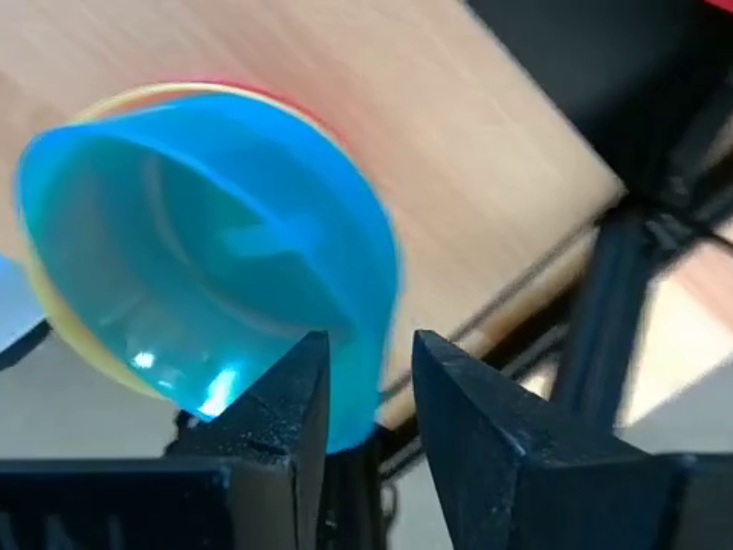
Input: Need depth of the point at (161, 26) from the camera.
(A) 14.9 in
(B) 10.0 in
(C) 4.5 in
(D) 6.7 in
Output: (D)
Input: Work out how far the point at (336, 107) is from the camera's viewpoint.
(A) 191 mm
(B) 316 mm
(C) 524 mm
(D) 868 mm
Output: (A)
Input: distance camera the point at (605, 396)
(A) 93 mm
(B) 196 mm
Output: (B)
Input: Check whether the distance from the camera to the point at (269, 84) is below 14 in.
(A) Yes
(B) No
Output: (A)
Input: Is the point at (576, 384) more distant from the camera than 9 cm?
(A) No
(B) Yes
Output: (B)
